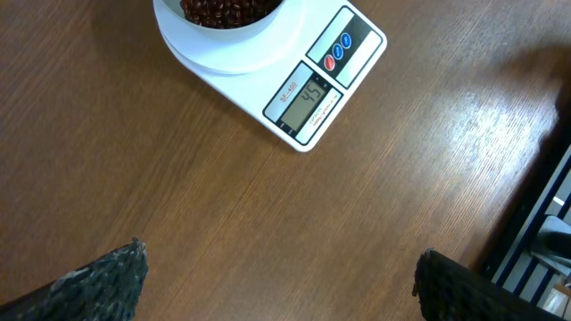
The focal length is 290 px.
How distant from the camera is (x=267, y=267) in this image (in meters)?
0.30

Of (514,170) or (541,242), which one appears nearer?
(541,242)

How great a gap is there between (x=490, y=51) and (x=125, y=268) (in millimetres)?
399

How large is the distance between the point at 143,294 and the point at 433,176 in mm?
329

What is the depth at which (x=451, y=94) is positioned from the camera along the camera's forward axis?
1.049 ft

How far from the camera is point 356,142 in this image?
1.021ft

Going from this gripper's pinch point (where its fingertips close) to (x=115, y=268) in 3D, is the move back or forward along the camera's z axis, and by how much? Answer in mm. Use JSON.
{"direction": "back", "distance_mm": 17}

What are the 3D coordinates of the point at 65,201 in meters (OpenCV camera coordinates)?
(-0.225, 0.041, 0.292)

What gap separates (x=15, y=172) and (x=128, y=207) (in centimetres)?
11.8

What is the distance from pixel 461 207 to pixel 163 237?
320 mm

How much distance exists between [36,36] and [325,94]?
0.31m

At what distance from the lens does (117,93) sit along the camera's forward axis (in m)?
0.30

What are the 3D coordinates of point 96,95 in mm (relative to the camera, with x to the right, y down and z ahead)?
(-197, -68, 299)

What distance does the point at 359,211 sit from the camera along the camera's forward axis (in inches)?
12.13

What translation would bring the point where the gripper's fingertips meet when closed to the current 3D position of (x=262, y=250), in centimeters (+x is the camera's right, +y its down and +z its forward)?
(-2.3, 5.9, 20.5)

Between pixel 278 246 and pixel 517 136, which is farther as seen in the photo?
pixel 517 136

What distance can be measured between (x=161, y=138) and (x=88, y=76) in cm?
10.1

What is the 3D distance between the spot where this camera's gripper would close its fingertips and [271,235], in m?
0.21

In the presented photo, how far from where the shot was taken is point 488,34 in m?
0.33

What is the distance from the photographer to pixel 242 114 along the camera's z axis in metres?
0.31

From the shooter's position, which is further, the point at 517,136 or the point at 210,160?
the point at 517,136

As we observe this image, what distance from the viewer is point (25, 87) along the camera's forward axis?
296 mm

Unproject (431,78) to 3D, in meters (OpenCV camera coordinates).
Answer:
(0.161, -0.091, 0.319)

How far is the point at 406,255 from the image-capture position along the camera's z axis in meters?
0.31

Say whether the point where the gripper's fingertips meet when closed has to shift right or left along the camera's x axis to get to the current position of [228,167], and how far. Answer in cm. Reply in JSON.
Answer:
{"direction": "left", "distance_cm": 5.9}
